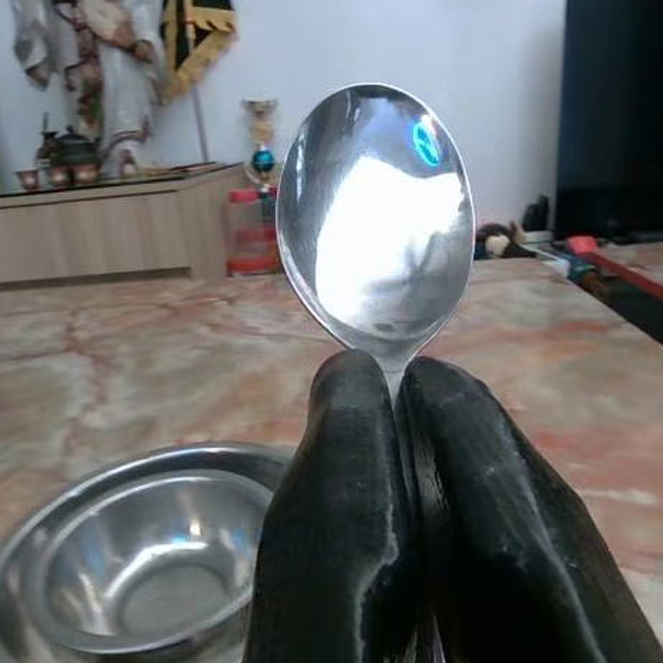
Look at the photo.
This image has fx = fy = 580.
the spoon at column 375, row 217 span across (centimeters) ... 4.5
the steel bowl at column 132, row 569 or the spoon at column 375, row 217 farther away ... steel bowl
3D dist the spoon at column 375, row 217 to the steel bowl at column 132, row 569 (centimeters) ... 24.2
